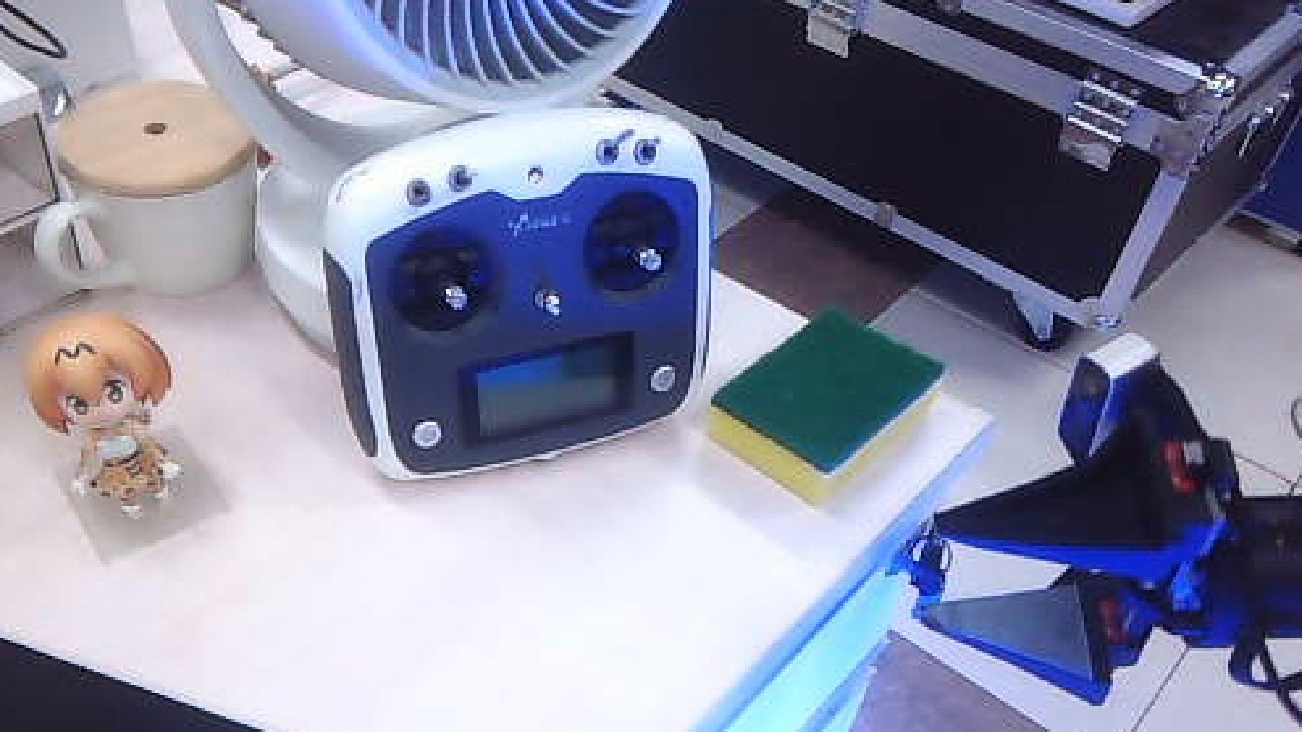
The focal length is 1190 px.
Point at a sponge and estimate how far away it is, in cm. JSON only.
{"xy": [841, 392], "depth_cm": 58.1}
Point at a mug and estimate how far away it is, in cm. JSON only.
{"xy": [179, 242], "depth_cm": 63.8}
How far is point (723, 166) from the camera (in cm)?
219.6
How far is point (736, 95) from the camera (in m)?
2.006
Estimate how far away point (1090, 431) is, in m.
0.536
